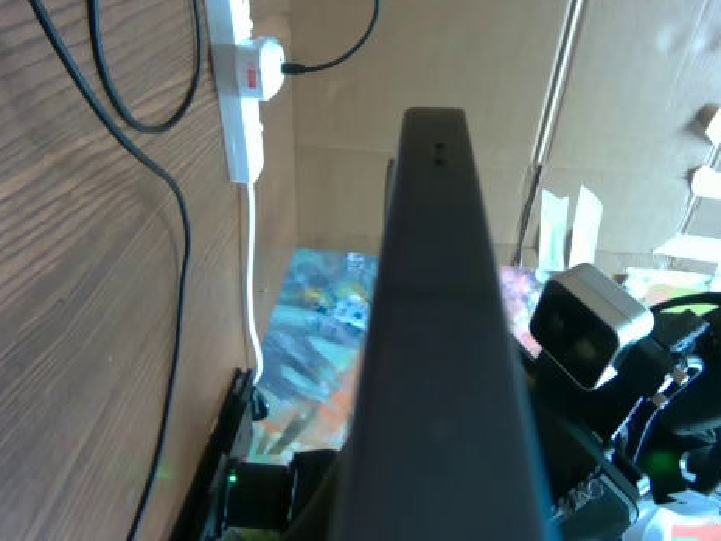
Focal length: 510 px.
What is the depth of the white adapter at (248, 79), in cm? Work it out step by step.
Physical span ≈ 6.1 cm
Endpoints: (216, 84), (281, 75)
Apparent span = √((281 − 216)² + (84 − 75)²) = 66 px
Depth = focal length × physical span / apparent span = 510 × 6.1 / 66 = 47.1 cm
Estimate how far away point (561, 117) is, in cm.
85.8
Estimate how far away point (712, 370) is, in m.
0.256
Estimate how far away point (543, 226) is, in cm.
97.5
